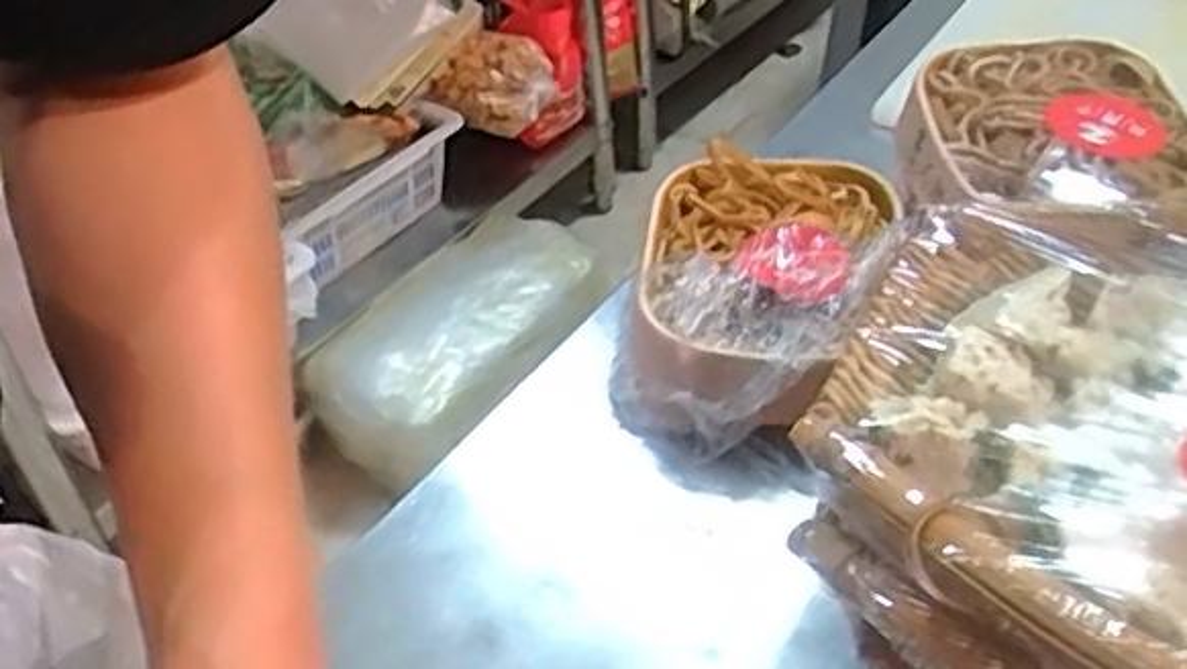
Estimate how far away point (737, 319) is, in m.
0.493
